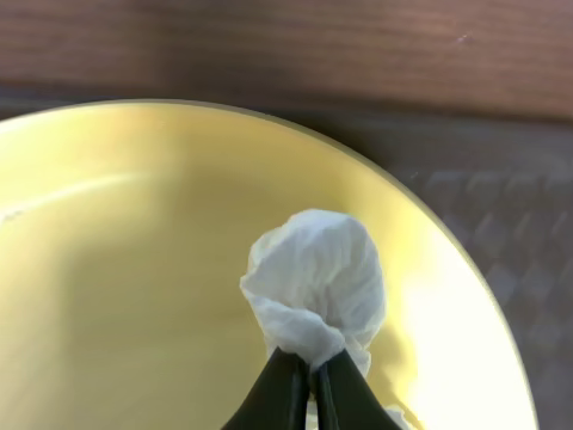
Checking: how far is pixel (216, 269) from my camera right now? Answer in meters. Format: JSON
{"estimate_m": 0.109}

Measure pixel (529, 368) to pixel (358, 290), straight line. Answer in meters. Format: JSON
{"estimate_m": 0.086}

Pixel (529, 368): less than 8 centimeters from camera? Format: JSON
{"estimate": false}

